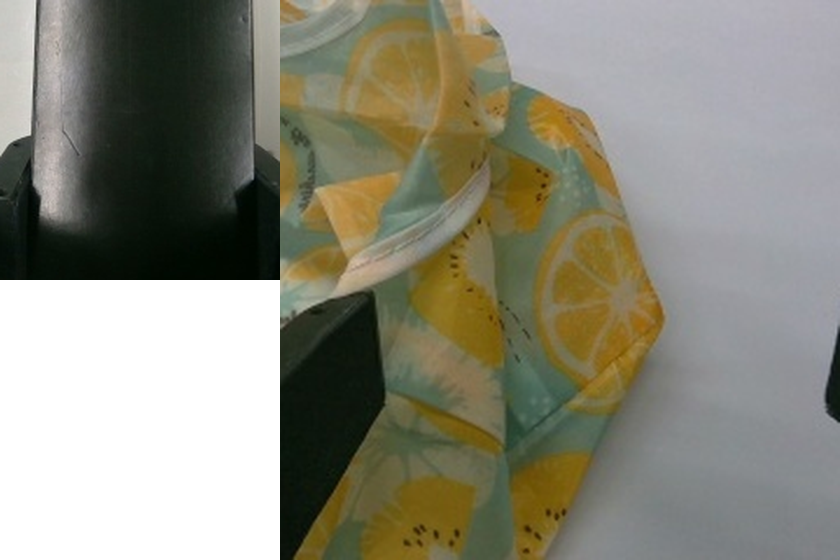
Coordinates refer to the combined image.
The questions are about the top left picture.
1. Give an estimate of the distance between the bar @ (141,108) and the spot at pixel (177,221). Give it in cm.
2.5 cm.
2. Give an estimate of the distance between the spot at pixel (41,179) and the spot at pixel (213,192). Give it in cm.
3.7 cm.
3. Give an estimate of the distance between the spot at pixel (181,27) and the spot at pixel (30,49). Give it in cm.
7.6 cm.
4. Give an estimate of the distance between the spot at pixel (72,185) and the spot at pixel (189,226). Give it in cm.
2.6 cm.
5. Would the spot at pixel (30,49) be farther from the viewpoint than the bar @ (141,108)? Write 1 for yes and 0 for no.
1
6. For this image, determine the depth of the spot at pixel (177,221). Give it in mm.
77 mm.
